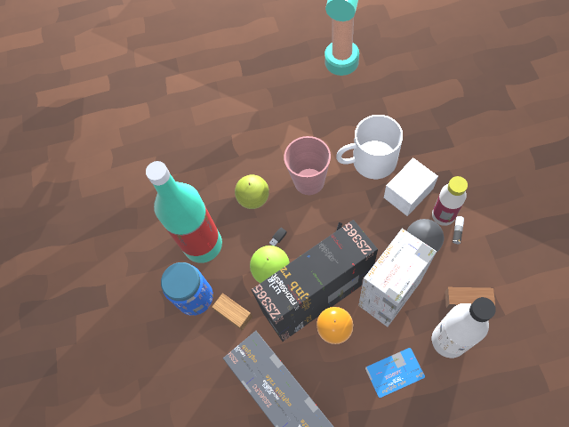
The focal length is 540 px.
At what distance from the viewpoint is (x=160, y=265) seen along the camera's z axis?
1030 mm

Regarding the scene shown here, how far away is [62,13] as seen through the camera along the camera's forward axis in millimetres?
1307

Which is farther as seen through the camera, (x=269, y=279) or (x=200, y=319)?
(x=200, y=319)

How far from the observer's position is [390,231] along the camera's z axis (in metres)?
1.02

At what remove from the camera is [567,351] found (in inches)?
35.89

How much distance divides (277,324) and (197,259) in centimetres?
24.6

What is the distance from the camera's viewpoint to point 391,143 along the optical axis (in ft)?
3.52

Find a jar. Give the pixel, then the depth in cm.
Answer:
[187,288], 89.2 cm

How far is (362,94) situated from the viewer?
1.15 metres

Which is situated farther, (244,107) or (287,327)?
(244,107)

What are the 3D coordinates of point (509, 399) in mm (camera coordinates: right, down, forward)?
(368, 304, 889)

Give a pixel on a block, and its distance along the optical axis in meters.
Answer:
(467,295), 0.933 meters

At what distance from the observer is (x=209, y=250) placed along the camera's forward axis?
987 millimetres

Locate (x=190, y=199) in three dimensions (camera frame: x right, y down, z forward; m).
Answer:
(-0.146, -0.021, 0.846)

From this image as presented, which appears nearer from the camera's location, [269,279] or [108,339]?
[269,279]

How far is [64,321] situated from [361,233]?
573 mm

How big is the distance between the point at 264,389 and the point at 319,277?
0.19m

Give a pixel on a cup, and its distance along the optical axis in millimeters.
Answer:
(308, 163), 1066 millimeters

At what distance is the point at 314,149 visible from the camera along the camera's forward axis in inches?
40.30

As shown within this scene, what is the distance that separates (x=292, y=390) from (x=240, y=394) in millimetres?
232

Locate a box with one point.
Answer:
[410,187]
